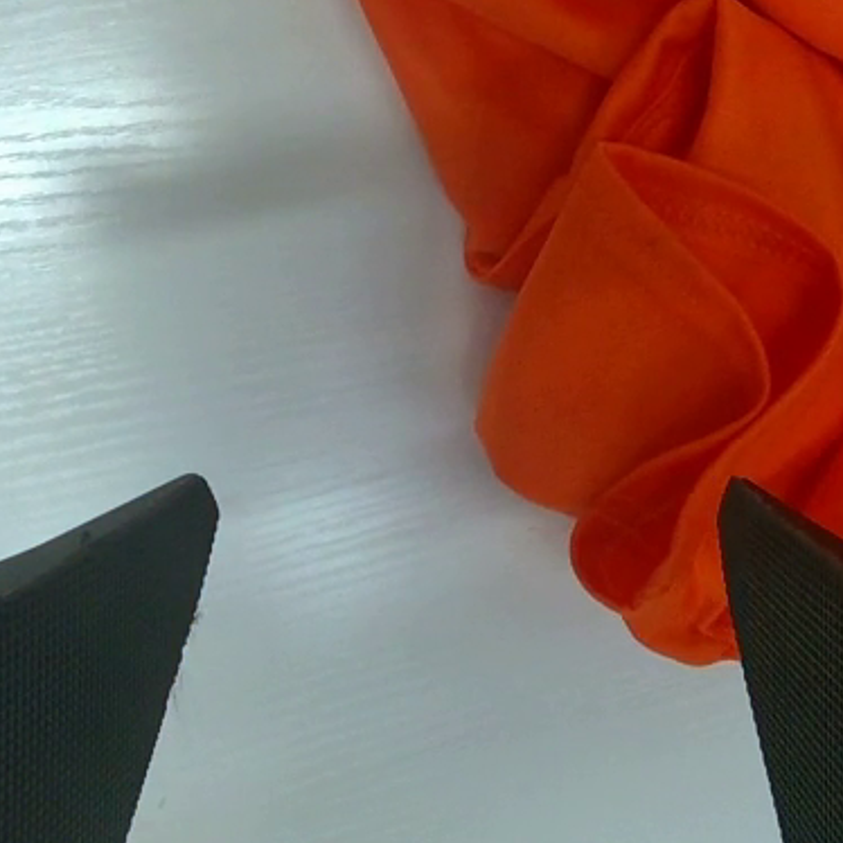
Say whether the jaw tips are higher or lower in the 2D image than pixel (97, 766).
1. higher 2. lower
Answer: 1.
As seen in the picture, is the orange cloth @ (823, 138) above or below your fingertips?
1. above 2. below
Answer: 1.
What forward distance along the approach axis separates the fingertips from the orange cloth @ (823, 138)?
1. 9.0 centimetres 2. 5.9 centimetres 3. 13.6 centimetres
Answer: 1.
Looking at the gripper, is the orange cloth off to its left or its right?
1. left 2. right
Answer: 2.
